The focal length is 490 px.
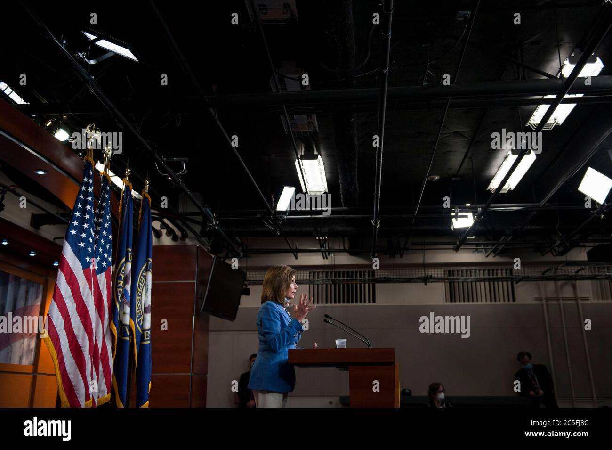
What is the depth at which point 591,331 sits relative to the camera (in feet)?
30.3

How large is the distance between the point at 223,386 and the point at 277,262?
2619 millimetres

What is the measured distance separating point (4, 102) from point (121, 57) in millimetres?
1913

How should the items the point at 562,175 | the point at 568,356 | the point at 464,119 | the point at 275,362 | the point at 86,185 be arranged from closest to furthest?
the point at 275,362 → the point at 86,185 → the point at 464,119 → the point at 562,175 → the point at 568,356

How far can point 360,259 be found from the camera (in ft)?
33.0

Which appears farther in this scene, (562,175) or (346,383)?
(346,383)

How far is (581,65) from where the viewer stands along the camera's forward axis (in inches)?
144

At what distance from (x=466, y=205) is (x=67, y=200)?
5625mm

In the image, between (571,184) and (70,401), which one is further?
(571,184)

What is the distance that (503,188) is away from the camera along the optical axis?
6477 mm

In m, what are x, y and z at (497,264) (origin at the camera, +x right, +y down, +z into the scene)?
(3.86, 0.80, 9.93)

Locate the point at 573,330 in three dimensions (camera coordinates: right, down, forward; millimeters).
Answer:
(5046, 1979, 9289)

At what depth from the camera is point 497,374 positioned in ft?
30.1

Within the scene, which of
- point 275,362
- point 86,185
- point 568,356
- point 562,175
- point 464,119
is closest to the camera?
point 275,362

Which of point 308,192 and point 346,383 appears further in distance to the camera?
point 346,383

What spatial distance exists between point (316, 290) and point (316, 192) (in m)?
3.99

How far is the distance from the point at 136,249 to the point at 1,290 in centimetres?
392

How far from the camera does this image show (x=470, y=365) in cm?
926

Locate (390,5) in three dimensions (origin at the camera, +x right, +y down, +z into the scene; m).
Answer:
(0.51, -1.32, 2.98)

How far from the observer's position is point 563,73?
15.6ft

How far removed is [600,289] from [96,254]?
967 centimetres

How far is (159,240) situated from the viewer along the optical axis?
8.28m

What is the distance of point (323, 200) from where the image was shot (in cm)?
823
